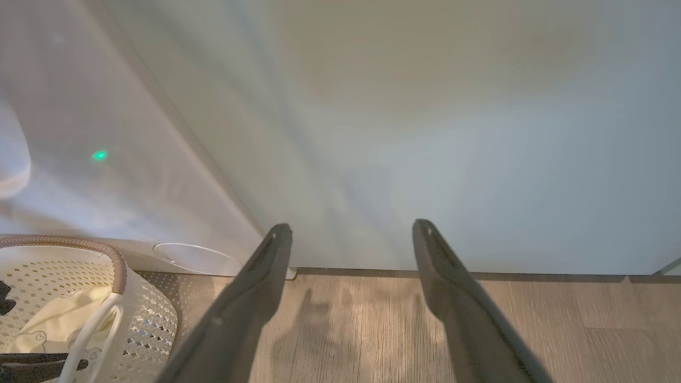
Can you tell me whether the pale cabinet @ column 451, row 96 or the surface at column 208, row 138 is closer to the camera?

pale cabinet @ column 451, row 96

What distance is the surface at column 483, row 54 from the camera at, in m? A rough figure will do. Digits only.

0.13

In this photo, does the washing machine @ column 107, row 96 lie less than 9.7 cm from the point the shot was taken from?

no

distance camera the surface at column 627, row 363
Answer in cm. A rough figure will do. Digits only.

32

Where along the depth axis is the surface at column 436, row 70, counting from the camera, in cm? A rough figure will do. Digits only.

14

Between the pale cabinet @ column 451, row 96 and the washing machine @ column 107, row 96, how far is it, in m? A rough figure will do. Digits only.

0.19

